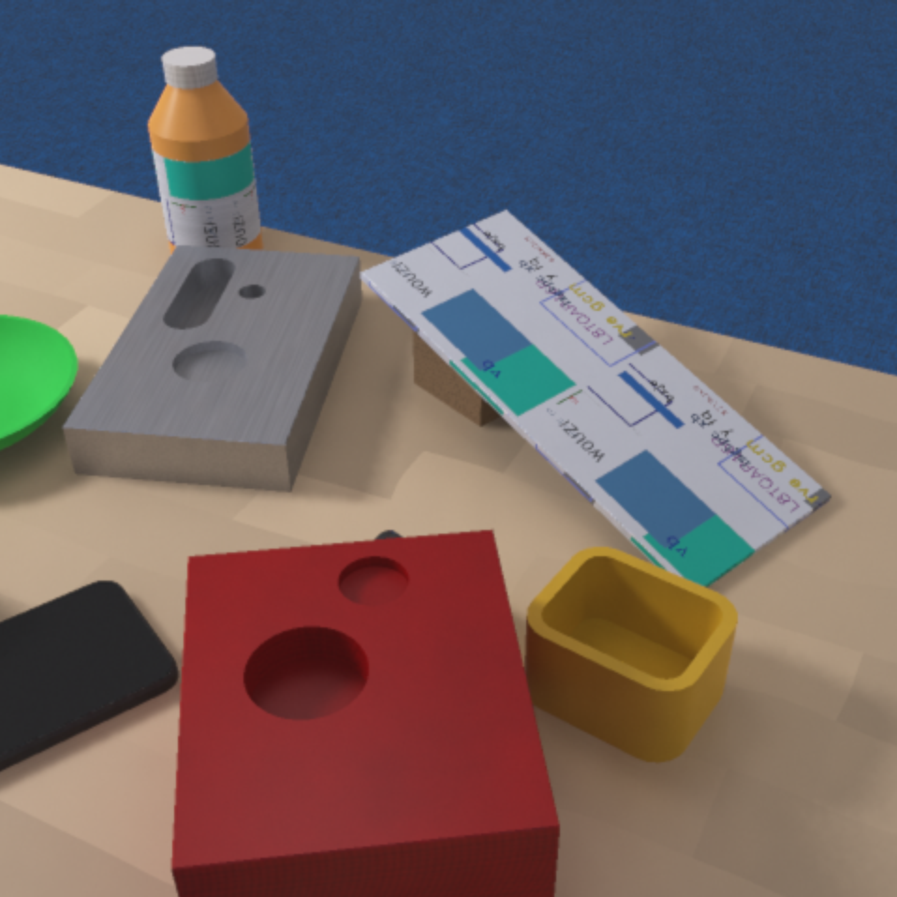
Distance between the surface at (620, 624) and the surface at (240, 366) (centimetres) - 25.4 cm
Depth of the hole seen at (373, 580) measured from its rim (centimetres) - 0.5 cm
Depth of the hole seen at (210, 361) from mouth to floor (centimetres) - 0.6 cm
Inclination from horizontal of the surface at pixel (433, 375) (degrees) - 90°
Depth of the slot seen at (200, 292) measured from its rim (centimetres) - 1.8 cm
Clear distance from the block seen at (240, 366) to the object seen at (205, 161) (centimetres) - 1.7 cm
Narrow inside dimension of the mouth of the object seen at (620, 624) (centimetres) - 4.9 cm
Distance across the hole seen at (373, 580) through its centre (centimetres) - 2.6 cm
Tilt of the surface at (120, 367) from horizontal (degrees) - 0°
